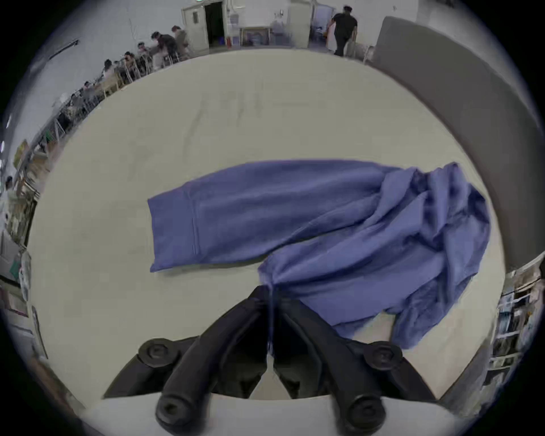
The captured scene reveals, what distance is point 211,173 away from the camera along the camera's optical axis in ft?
0.572

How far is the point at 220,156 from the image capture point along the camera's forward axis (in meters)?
0.186

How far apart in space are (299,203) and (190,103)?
0.336 metres

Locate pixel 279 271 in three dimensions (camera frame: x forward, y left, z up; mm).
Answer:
(146, -7, -49)

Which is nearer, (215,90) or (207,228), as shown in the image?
(207,228)

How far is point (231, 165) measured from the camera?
17.9 centimetres

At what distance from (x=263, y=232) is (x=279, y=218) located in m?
0.021

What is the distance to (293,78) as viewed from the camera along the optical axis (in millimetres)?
331

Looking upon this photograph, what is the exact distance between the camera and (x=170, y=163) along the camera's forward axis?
18.4 centimetres

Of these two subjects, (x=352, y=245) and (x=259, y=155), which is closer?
(x=352, y=245)

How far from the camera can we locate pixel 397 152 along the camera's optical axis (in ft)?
0.680

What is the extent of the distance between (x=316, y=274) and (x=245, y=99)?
0.324m

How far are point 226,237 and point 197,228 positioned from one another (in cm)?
3.3

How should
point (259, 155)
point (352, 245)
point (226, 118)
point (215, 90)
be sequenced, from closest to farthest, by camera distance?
point (352, 245) → point (259, 155) → point (226, 118) → point (215, 90)

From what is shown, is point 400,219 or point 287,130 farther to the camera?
point 287,130

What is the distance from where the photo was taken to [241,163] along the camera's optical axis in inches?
7.07

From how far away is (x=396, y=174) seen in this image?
0.569 feet

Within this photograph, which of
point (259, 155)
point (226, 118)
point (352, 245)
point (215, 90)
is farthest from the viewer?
point (215, 90)

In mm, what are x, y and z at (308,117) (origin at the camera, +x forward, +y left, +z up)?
(229, -59, 166)

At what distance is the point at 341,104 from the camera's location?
0.868 feet

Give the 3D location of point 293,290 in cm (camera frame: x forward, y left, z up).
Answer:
(14.9, -2.1, -7.1)

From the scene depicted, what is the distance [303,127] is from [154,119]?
32.6 centimetres

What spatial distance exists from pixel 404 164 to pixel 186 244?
0.325 metres
